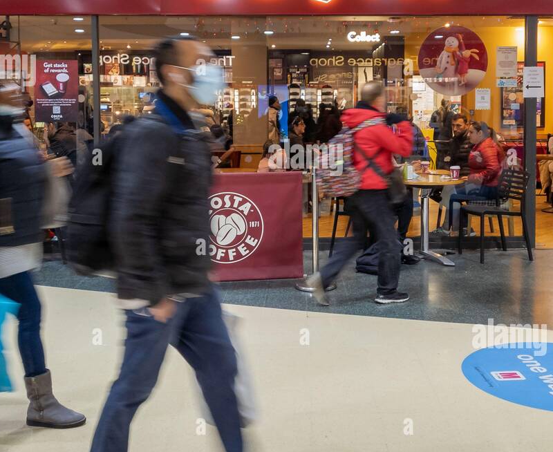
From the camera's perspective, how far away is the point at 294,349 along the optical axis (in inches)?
177

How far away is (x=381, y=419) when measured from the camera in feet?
11.2

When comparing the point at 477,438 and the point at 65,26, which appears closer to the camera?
the point at 477,438

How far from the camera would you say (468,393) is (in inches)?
147

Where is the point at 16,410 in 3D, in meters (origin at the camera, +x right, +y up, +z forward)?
(-1.30, -0.92, 3.65)

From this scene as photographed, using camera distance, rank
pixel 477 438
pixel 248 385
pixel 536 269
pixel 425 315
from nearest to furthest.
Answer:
1. pixel 248 385
2. pixel 477 438
3. pixel 425 315
4. pixel 536 269

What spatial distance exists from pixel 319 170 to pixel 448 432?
2669 mm

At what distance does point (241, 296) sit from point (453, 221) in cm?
305

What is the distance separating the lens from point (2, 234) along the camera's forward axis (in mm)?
3012

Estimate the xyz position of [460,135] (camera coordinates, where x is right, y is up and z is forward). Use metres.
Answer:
(2.01, 0.99, 7.65)

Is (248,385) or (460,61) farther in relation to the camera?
(460,61)

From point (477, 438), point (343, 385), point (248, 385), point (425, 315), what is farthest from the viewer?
point (425, 315)

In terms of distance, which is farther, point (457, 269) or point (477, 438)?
point (457, 269)

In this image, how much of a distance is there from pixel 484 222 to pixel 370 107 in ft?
11.7

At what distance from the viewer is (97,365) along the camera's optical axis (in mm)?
4254

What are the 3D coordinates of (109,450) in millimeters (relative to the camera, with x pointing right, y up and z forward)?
(-542, -729, 2377)

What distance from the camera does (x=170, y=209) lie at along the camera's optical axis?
87.6 inches

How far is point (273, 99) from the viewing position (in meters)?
7.87

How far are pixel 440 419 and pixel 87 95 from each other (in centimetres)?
569

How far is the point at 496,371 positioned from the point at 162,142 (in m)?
2.68

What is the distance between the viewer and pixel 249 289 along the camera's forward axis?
601 cm

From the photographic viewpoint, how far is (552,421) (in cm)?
336

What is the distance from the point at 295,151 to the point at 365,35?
4.83ft
